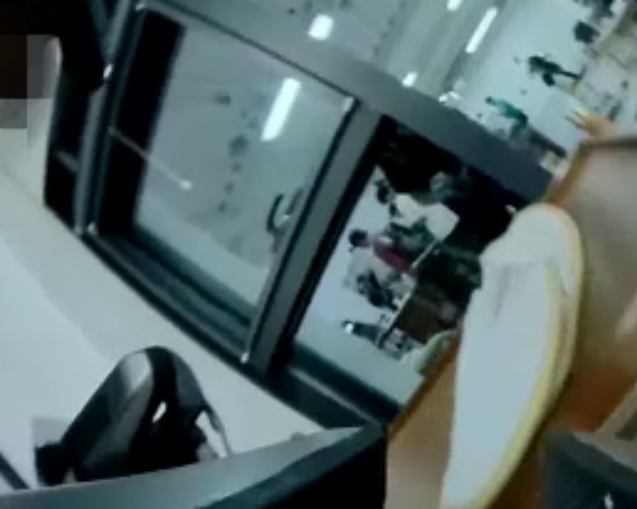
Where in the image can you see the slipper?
(514, 364)

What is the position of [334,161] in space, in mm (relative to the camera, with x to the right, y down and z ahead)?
(30, -207, 837)

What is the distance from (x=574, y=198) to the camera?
0.989ft

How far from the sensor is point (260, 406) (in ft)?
3.560

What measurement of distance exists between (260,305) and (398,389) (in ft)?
1.963

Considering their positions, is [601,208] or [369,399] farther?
[369,399]

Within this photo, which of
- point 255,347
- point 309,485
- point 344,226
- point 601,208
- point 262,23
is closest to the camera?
point 309,485

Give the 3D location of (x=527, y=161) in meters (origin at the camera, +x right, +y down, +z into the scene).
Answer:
(0.392, -0.184, 0.627)

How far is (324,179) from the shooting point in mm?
860

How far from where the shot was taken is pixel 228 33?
2.803 feet

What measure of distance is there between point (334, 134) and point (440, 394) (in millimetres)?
601

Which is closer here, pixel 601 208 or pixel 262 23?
pixel 601 208

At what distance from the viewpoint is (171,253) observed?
139.9cm

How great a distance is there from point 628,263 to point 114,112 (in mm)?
1318

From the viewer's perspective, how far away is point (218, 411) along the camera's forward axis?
3.386 feet

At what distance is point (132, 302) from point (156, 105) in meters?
0.622

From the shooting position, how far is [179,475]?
3.10 inches

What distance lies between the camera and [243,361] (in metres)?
1.166
